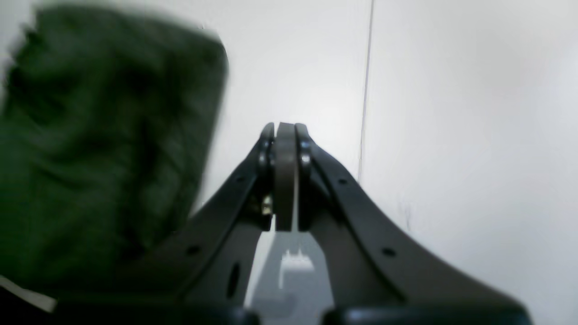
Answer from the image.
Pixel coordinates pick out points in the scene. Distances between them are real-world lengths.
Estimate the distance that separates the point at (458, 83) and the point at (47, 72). It's about 31.8 cm.
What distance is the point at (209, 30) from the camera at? It's about 21.4 cm away.
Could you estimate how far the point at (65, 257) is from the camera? Looks like 17.3 cm.
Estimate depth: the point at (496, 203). The camera is 17.7 cm from the point at (496, 203).
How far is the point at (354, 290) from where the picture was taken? Close to 6.4 cm.
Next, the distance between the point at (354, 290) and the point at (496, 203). Roughly 17.4 cm in a straight line.
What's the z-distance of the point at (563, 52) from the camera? Close to 18.4 cm.
